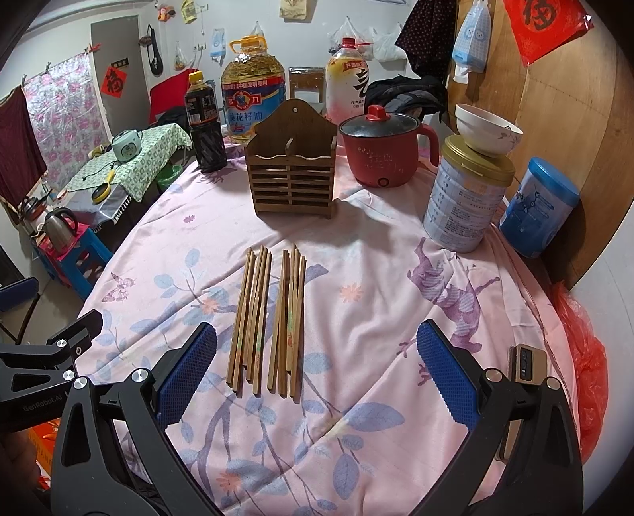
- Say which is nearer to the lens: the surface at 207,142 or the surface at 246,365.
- The surface at 246,365
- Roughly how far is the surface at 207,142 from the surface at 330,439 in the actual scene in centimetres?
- 62.8 centimeters
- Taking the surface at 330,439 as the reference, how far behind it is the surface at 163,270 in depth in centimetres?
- 14.9 centimeters
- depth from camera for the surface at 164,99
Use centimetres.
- 192.7 centimeters
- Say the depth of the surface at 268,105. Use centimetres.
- 51.5 centimeters
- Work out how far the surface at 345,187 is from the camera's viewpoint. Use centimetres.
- 50.6 centimeters
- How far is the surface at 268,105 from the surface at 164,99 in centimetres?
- 254.4 centimeters
